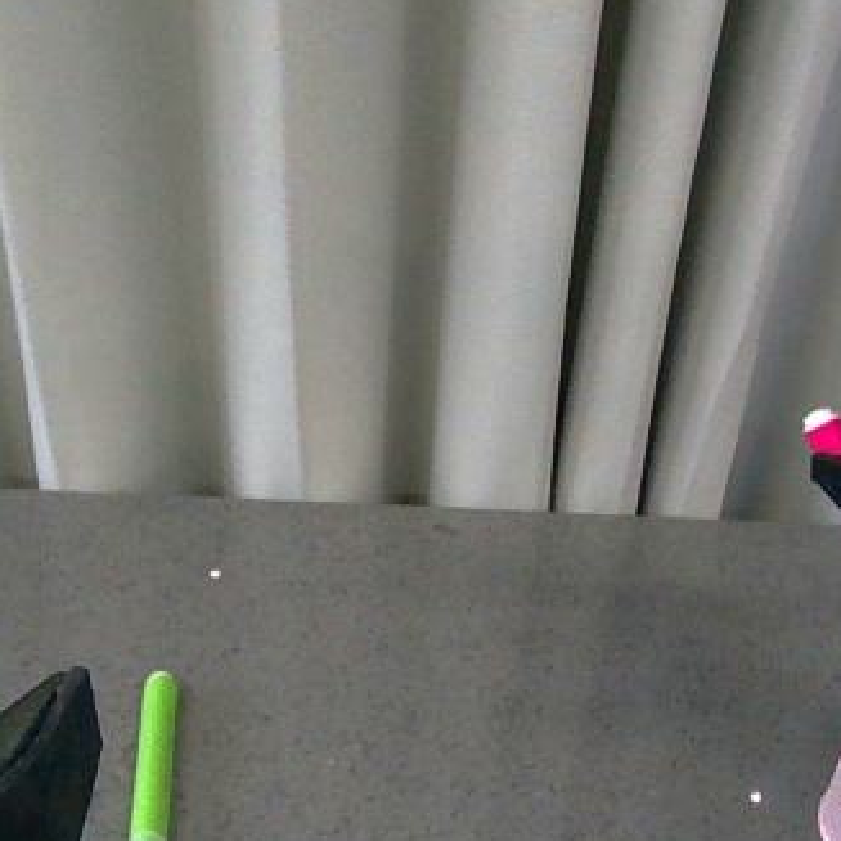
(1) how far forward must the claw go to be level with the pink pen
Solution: 22.0 centimetres.
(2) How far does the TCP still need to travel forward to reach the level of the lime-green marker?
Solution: 23.2 centimetres.
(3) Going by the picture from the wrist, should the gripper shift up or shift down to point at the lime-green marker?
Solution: Down.
